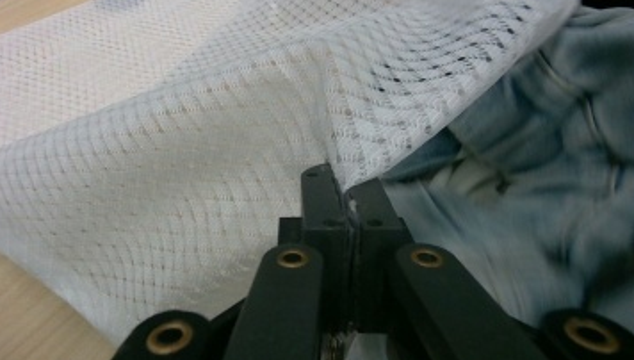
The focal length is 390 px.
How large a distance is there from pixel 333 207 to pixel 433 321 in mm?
37

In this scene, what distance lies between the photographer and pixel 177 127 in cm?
14.5

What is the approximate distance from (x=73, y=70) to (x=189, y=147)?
0.675 feet

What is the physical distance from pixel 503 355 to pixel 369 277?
0.032m

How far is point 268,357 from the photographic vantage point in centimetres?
5.2

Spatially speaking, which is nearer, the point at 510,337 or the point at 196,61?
the point at 510,337

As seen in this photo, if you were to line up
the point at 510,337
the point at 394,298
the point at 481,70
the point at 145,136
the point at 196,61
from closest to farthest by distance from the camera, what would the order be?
the point at 510,337
the point at 394,298
the point at 481,70
the point at 145,136
the point at 196,61

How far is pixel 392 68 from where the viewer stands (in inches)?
5.34

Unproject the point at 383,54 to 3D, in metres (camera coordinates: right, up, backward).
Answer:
(0.025, 0.047, -0.143)

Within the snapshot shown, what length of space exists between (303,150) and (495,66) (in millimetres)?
68

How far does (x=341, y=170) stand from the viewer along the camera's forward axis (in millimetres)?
112

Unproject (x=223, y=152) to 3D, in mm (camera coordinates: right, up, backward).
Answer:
(-37, 11, -153)

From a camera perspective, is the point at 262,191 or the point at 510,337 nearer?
the point at 510,337

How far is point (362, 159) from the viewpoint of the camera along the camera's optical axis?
112 mm

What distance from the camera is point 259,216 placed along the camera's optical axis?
158 millimetres

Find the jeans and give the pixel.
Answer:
[568, 134]

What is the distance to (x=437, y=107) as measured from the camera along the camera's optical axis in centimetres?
11.5

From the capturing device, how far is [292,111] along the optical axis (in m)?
0.142

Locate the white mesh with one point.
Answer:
(195,134)
